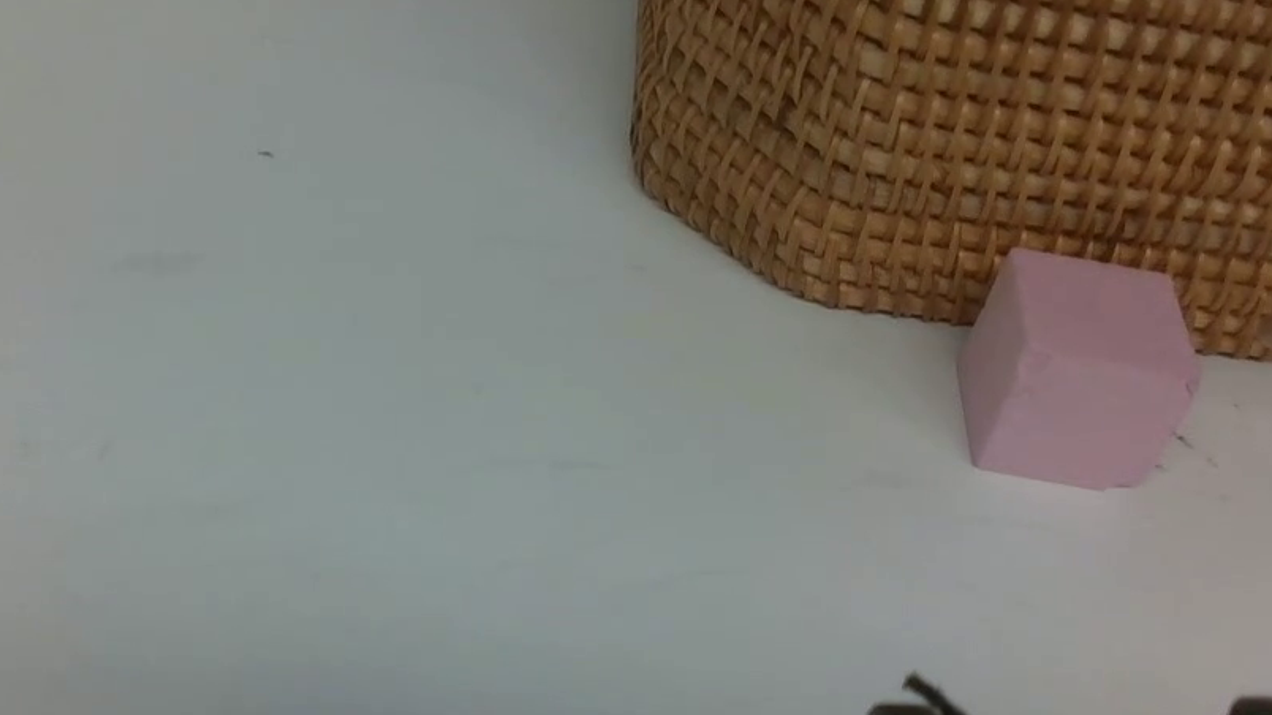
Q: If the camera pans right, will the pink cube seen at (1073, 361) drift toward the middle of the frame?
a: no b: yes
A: b
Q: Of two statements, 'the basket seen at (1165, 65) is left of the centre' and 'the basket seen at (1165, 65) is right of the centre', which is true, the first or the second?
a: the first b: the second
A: b
